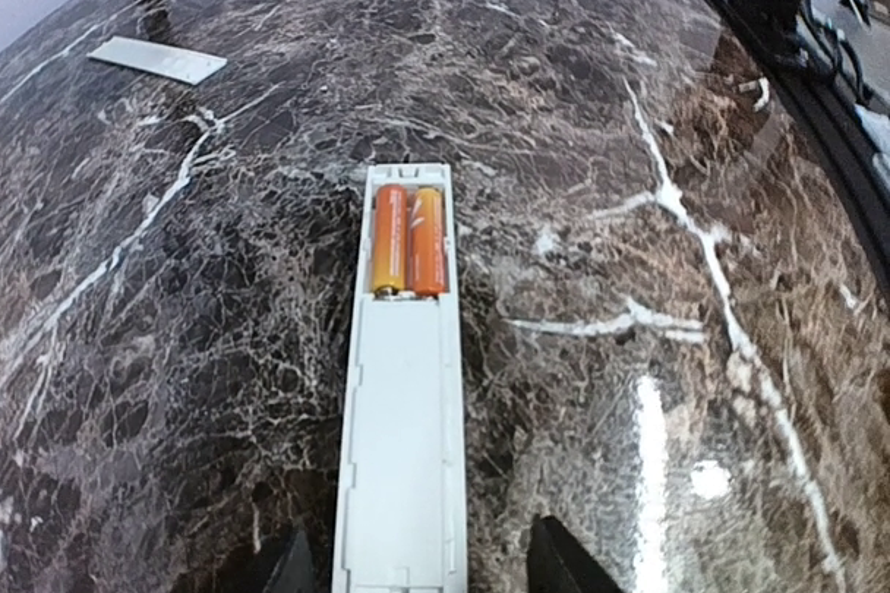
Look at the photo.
> the move, not forward, that aims the claw at the black frame rail at (x=817, y=85) (mm)? Use signs: + is right and down.
[306, -109]
> How far ahead of the fingertips, along the gripper's axis, is the black frame rail at (x=817, y=85) (mm)?
249
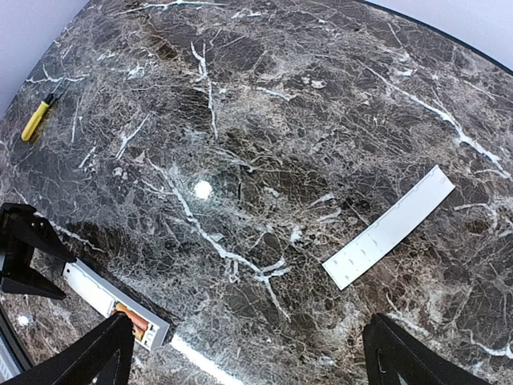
> How far ahead of the fingertips, along the gripper's axis, is the thin white cover strip at (x=390, y=228) (mm)?
125
